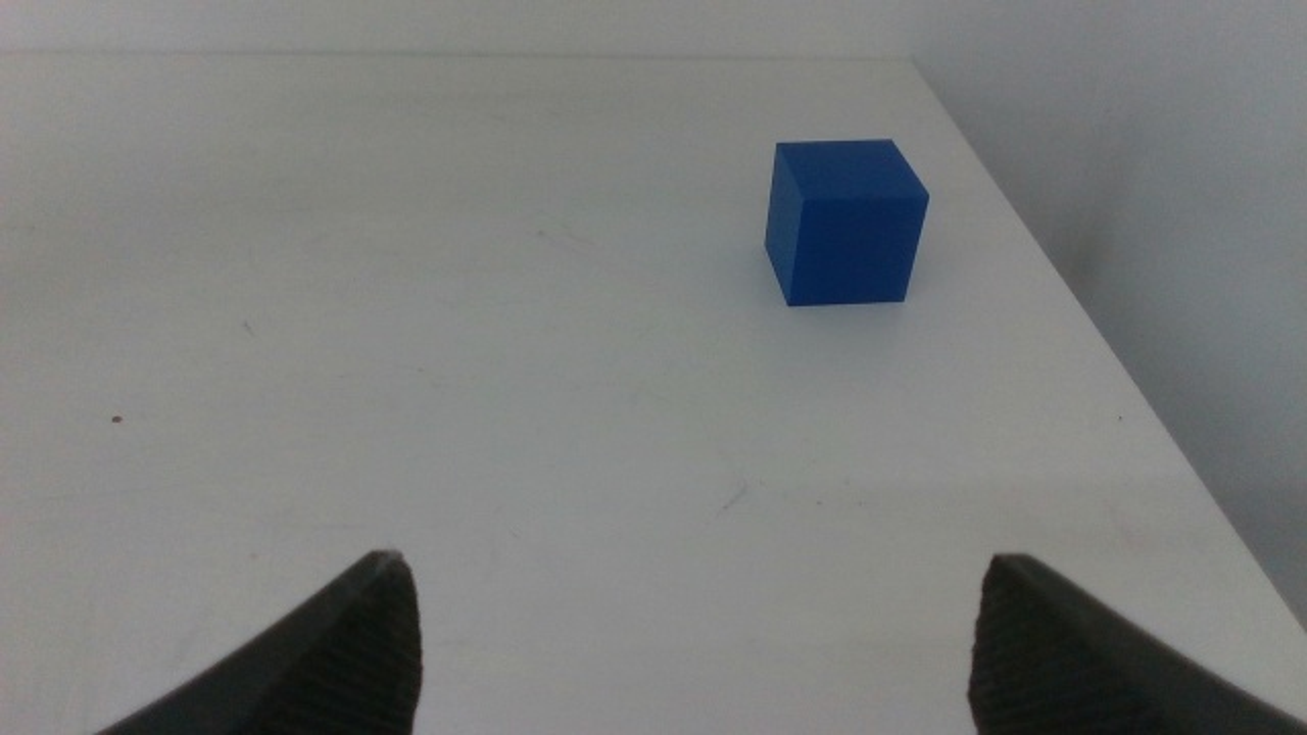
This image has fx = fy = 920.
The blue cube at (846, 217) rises 53 millimetres from the work surface.
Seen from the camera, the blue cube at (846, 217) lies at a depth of 357 millimetres.
